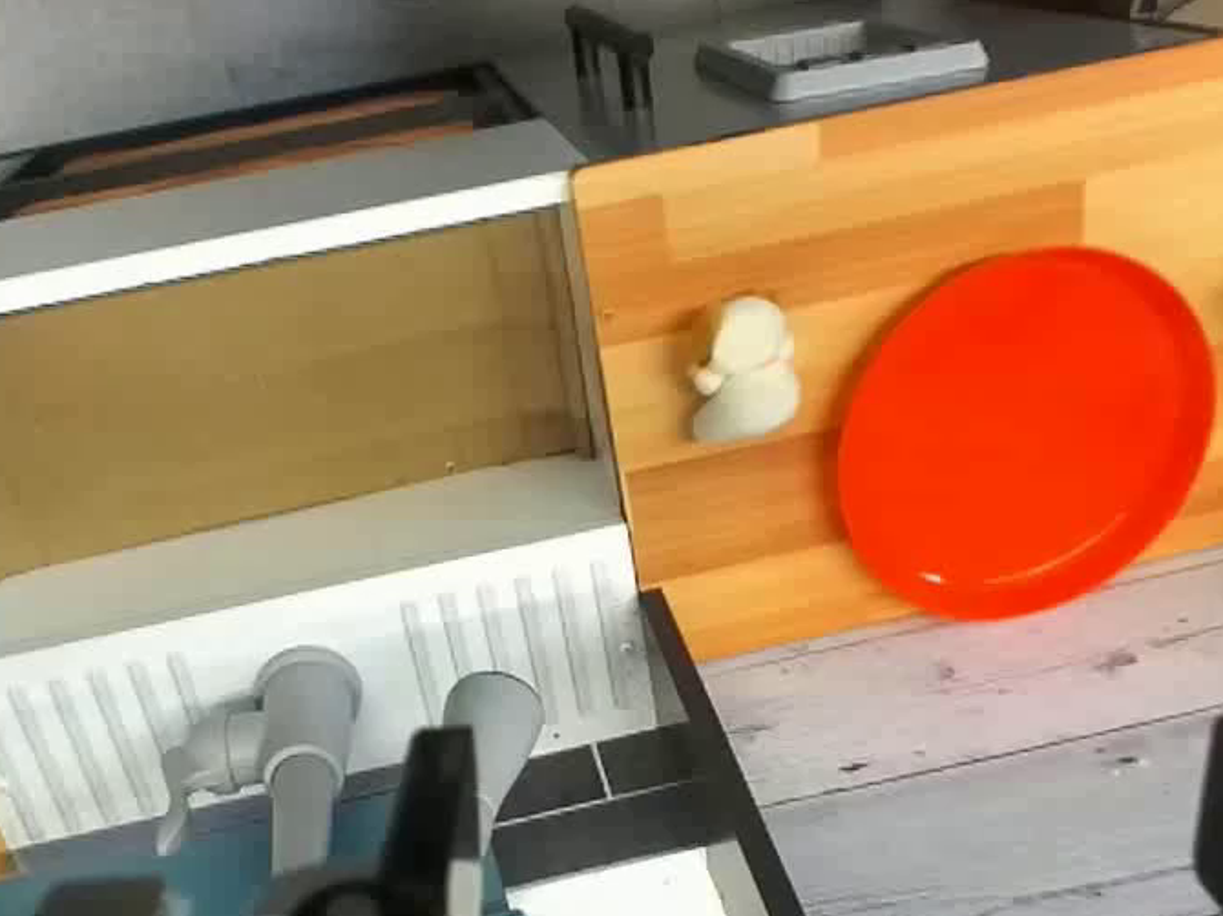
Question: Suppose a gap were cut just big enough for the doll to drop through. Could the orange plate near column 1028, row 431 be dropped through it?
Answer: no

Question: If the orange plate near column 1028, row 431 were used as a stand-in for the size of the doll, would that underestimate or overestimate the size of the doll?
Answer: overestimate

